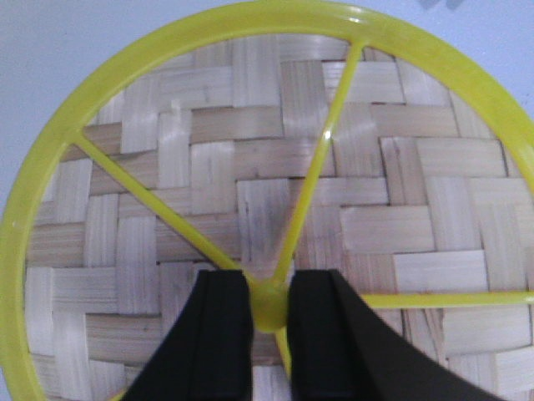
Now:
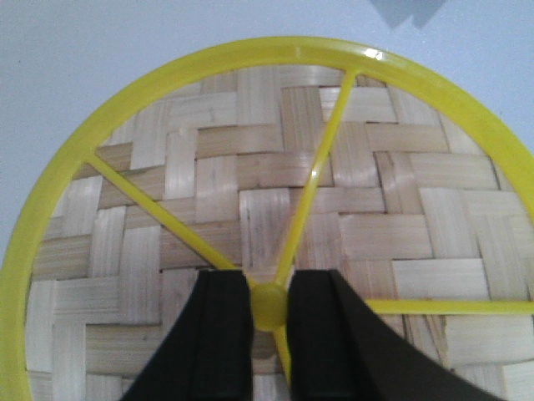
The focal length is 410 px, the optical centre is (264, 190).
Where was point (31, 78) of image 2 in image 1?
[80, 48]
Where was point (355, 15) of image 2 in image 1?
out of view
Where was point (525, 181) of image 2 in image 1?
out of view
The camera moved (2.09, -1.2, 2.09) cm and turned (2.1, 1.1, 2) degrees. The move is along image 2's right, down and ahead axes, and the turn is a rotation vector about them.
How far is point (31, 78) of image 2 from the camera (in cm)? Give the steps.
Match in image 1: (80, 48)
Lens distortion: small
Corrected for the turn = (80, 48) rotated by (-2.1, -1.1, -2) degrees = (68, 70)
Parallax in x = 68 − 31 = 37 px
Pixels from centre = 68 − 264 = -196 px
Depth = (focal length × move right − pixels from centre × move ahead) ÷ parallax = (410 × 2.09 − (-196) × 2.09) ÷ 37 = (856.9 − (-409.64)) ÷ 37 = 1266.54 ÷ 37 = 34.2 cm
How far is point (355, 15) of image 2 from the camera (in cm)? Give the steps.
Match in image 1: out of view, so can't triangulate
Estimated depth ≈ 34.1 cm
